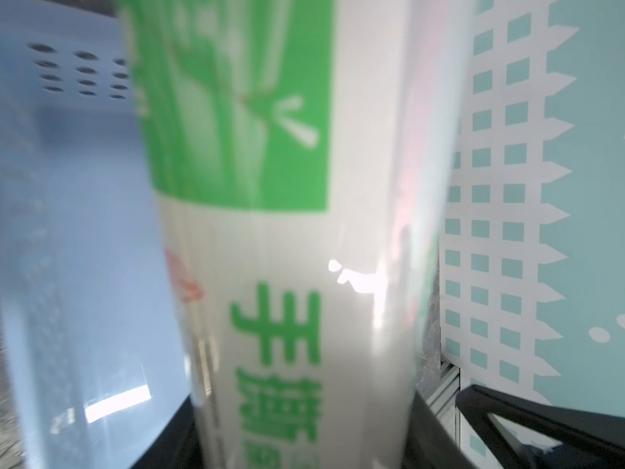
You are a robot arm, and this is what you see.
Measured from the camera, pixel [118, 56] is 0.124 m away.
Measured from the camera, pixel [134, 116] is 0.188 m away.
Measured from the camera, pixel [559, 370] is 0.468 m away.
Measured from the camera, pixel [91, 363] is 0.185 m away.
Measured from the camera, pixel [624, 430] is 0.144 m away.
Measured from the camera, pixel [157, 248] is 0.206 m away.
